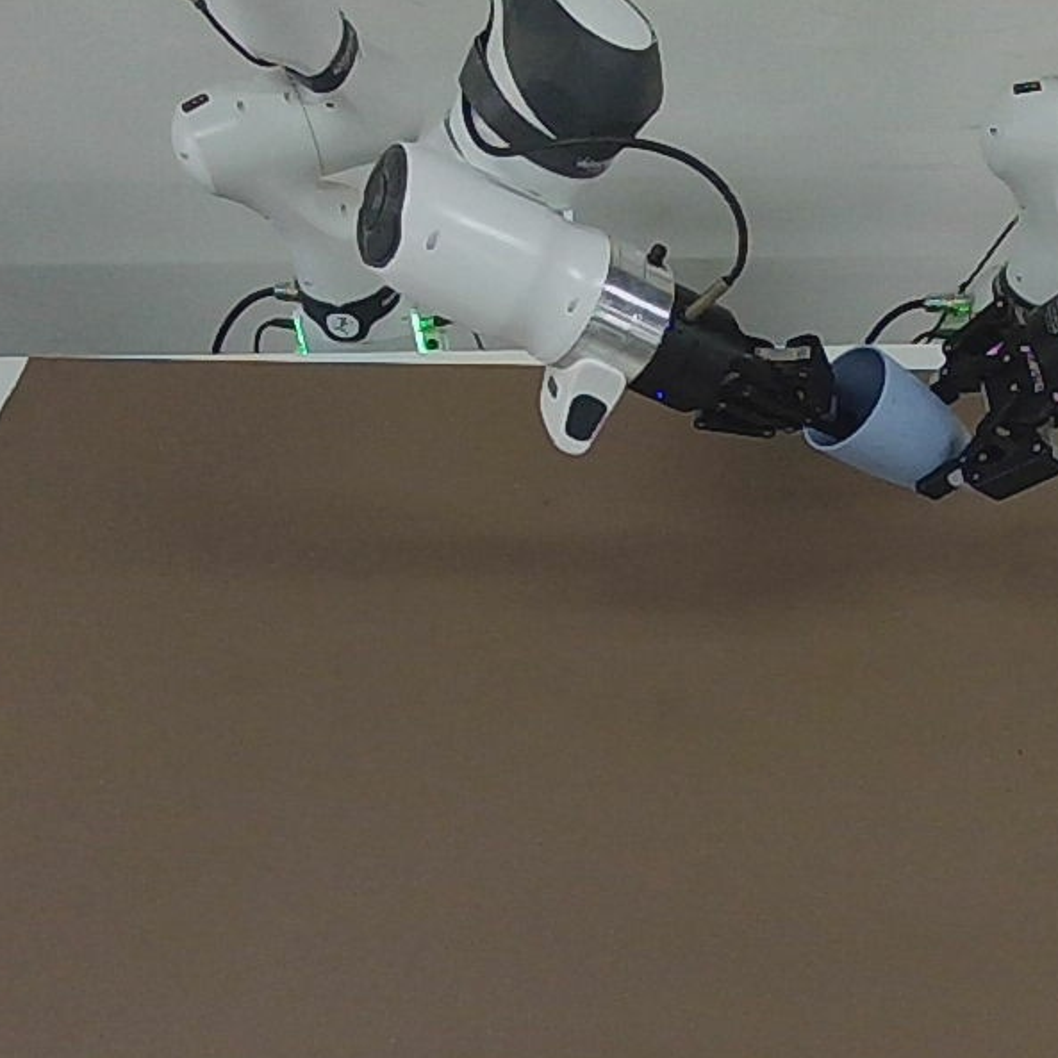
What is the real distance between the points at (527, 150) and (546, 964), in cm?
59.1
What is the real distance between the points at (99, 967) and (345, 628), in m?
0.339
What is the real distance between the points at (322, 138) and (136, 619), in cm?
50.7
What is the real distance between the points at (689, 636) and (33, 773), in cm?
58.2
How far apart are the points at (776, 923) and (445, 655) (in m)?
0.386
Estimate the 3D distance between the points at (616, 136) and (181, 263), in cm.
149.0
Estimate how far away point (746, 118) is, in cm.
168.5
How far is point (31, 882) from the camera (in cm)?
88.6
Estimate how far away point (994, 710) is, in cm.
99.2
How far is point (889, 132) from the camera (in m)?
1.707
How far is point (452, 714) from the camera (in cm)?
98.1
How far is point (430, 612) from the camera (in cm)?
104.4
